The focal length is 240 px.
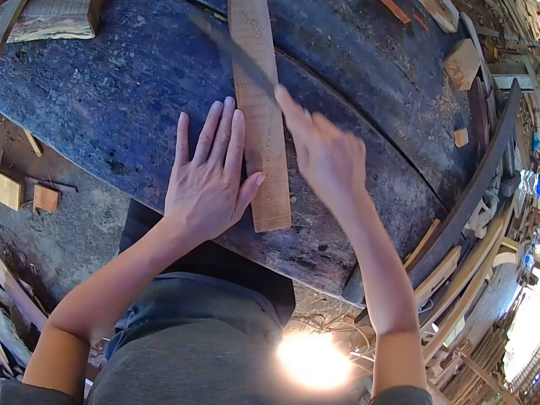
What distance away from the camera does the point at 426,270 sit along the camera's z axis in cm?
41.4

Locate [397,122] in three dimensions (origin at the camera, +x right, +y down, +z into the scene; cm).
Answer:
(21.6, -13.2, 35.0)

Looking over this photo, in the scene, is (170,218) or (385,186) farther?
(385,186)

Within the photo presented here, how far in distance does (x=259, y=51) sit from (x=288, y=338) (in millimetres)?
1462

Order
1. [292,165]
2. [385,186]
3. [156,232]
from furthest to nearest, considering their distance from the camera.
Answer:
[385,186]
[292,165]
[156,232]

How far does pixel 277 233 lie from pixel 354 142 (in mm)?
161

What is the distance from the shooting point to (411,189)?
1.285 feet

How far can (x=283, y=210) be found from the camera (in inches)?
12.55

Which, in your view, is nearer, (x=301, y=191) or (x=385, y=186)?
(x=301, y=191)

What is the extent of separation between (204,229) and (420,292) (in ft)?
1.463

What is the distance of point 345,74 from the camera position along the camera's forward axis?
30.7cm

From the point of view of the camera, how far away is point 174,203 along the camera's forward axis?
0.877ft

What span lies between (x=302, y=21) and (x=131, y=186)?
324 millimetres

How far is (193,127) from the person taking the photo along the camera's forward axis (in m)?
0.273

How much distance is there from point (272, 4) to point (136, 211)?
42.6 cm

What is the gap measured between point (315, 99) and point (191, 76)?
0.164 m

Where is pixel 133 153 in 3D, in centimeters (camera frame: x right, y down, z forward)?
(-16.7, -6.1, 26.1)

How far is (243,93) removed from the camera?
268 millimetres

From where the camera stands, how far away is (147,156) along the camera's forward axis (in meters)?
0.268

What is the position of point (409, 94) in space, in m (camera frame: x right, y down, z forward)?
(0.250, -0.187, 0.345)

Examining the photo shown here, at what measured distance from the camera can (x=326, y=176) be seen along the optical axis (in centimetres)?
26.6

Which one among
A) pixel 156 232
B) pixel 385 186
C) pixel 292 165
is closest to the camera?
pixel 156 232

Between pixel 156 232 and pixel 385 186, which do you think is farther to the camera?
pixel 385 186
